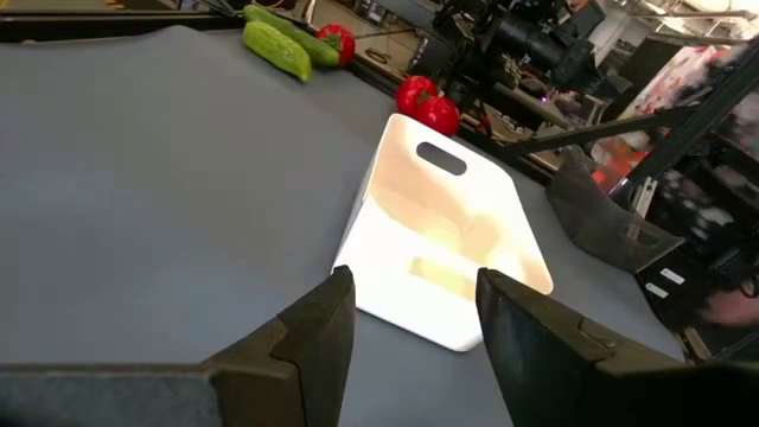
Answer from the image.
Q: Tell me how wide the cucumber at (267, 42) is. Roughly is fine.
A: Approximately 2 inches.
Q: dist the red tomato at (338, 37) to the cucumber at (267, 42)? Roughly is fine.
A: Estimated: 7 inches.
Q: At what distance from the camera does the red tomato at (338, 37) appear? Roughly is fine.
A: Looks like 26 inches.
